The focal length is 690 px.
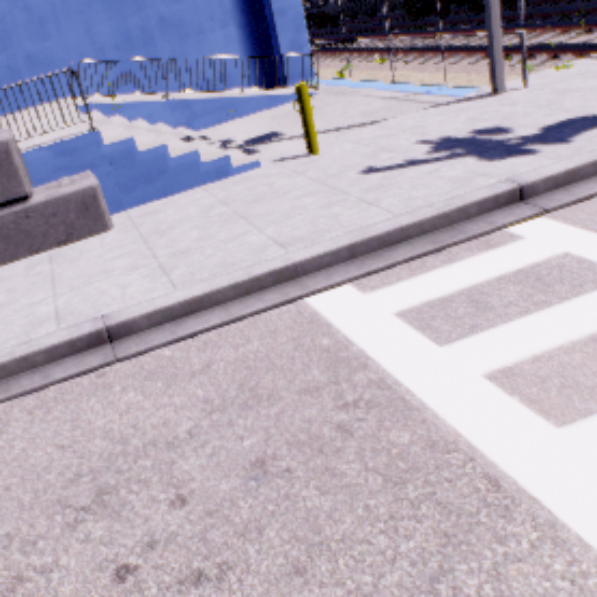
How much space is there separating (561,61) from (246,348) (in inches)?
435

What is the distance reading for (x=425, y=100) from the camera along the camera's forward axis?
48.6 feet

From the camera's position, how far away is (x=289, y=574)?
155 inches

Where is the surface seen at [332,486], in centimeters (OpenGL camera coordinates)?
(20, -125, -457)

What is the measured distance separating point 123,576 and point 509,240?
5402 millimetres

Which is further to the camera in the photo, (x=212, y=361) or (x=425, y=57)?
(x=425, y=57)

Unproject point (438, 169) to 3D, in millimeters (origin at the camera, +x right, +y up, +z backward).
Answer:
(1808, 1720, -9749)

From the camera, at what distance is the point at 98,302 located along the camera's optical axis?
25.6 ft

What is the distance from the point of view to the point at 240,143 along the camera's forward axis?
15238 millimetres

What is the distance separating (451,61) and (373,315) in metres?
13.1

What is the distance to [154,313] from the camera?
7263 millimetres

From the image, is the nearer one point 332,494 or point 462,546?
point 462,546

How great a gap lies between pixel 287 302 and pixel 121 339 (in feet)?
5.96

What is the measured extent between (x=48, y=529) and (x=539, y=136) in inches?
328

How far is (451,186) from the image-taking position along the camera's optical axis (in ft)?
29.4

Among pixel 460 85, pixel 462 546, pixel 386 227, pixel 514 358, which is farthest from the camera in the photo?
pixel 460 85

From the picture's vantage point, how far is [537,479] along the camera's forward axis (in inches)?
170

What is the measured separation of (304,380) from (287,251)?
2524 millimetres

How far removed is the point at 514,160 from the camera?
9366 millimetres

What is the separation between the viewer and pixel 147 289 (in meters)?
7.86

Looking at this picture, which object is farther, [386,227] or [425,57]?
[425,57]

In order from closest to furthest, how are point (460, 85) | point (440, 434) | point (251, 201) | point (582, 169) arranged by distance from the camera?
point (440, 434) < point (582, 169) < point (251, 201) < point (460, 85)

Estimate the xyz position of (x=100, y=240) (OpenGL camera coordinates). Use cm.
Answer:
(-306, 87, -1023)
